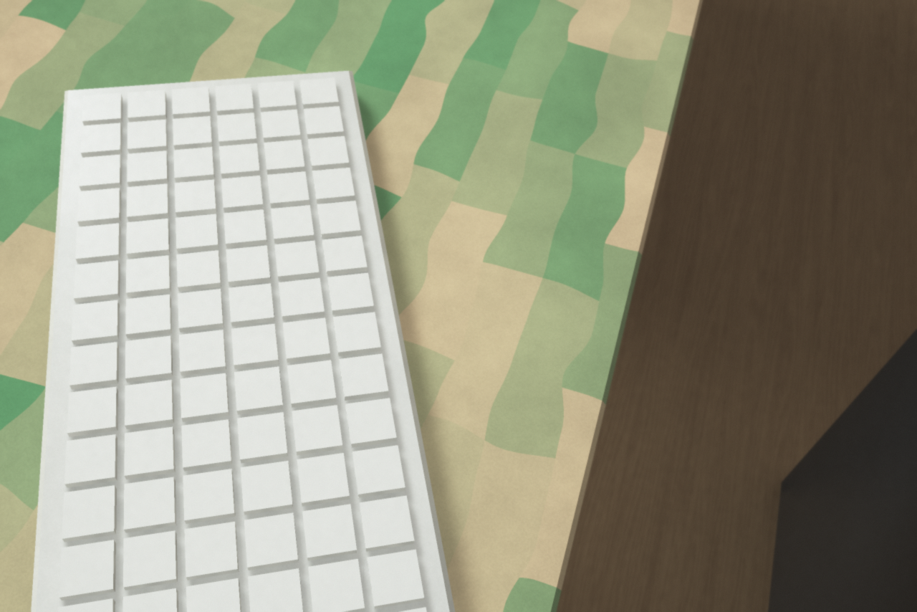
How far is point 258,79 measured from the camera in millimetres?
425

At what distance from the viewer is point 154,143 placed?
39.3 cm

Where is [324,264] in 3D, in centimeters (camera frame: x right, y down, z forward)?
(-5.3, -1.6, 36.7)

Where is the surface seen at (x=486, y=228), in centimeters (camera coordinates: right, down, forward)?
(1.2, -3.4, 40.2)

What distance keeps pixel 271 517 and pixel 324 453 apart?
29 mm

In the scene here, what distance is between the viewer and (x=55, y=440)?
1.035 ft

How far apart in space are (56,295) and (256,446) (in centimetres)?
10.3

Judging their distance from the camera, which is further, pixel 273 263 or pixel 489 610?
pixel 273 263

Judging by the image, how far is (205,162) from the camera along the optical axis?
1.278 ft

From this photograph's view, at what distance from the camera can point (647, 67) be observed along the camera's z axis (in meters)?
0.47

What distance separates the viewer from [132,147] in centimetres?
39.1

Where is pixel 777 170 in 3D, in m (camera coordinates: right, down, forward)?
(0.506, -0.215, 1.455)

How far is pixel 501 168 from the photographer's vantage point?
0.42 m

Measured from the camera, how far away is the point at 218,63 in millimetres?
450

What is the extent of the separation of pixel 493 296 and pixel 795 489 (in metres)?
0.82

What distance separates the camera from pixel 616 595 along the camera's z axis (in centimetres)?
104.4

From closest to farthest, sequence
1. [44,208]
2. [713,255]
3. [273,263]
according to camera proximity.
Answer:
1. [273,263]
2. [44,208]
3. [713,255]

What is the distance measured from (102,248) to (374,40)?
0.18 meters

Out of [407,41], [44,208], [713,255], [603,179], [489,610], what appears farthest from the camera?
[713,255]

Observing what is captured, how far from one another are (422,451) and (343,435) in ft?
0.09

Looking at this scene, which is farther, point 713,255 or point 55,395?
point 713,255

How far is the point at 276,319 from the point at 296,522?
8.2 centimetres

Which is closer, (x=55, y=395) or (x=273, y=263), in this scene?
(x=55, y=395)
